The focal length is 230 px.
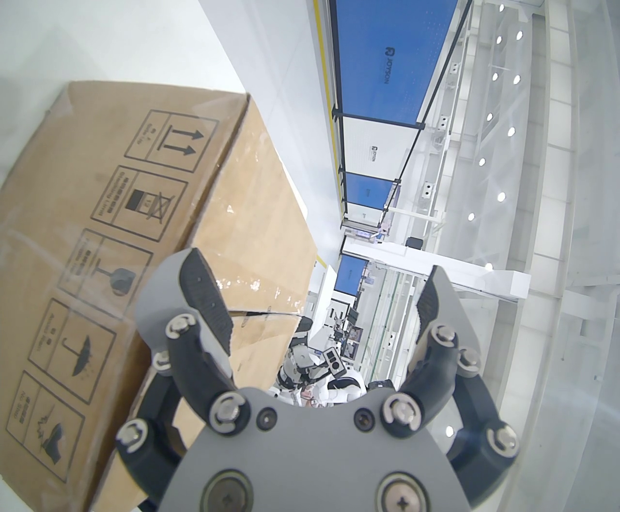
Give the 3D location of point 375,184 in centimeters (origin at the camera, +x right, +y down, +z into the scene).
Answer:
(110.4, -134.1, 433.1)

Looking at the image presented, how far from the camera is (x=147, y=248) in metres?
0.105

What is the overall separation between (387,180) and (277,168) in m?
4.309

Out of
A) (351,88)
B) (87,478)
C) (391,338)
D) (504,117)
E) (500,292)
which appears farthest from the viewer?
(391,338)

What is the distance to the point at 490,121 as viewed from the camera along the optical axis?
5329mm

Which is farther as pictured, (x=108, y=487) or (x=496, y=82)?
(x=496, y=82)

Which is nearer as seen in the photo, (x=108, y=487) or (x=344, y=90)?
(x=108, y=487)

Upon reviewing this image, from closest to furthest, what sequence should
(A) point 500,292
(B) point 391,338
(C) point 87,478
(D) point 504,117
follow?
(C) point 87,478
(A) point 500,292
(D) point 504,117
(B) point 391,338

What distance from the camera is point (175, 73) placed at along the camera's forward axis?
0.771 ft

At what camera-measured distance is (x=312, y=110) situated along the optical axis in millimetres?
2313

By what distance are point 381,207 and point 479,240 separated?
2296 millimetres

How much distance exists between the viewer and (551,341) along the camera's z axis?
3.729 metres

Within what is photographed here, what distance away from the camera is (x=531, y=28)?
13.864ft

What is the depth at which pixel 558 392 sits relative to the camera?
3.384 metres

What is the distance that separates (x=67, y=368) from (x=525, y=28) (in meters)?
8.118

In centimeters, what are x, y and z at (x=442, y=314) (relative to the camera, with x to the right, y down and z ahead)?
(5.0, 2.3, 9.0)

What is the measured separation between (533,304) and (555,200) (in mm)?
1928

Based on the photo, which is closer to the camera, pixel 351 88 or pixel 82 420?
pixel 82 420

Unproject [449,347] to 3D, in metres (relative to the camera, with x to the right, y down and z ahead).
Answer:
(0.044, 0.030, 0.076)

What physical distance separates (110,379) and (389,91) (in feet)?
10.004

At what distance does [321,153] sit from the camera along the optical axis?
9.978ft

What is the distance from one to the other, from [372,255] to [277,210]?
635.3 cm

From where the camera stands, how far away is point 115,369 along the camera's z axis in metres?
0.093
